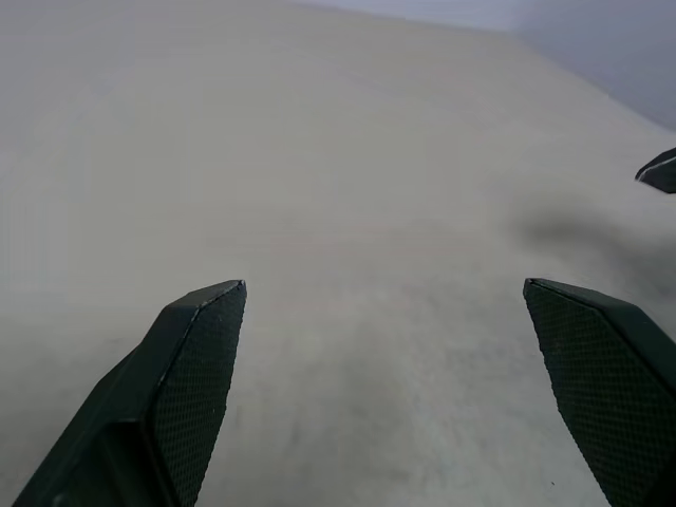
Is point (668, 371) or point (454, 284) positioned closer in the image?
point (668, 371)

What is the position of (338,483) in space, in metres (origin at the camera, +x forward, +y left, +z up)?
(0.141, 0.000, -0.078)

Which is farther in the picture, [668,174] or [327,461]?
[668,174]

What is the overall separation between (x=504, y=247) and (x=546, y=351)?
0.173m

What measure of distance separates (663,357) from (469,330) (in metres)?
0.140

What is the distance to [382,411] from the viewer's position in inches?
6.47

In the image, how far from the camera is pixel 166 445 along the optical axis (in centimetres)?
6.1

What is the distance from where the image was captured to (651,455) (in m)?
0.062

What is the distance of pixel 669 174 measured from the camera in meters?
0.203

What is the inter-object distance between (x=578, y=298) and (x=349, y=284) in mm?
132

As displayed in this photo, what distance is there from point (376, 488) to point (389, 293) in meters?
0.091

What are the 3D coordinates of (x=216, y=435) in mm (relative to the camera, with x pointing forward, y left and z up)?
(80, 24, -35)

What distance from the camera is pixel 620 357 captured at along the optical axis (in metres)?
0.068

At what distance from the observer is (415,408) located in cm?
16.8

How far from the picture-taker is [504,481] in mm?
155

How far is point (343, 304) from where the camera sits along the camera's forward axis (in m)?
0.198

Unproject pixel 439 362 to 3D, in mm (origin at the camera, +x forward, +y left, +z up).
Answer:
(186, -45, -48)

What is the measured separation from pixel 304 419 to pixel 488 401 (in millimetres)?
80

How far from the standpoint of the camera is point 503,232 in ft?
0.880

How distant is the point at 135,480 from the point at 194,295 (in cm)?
3.6

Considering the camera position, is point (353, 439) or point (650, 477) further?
point (353, 439)

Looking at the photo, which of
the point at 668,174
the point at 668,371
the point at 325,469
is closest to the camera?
the point at 668,371

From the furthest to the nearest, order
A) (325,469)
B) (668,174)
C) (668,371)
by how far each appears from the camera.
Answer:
(668,174)
(325,469)
(668,371)
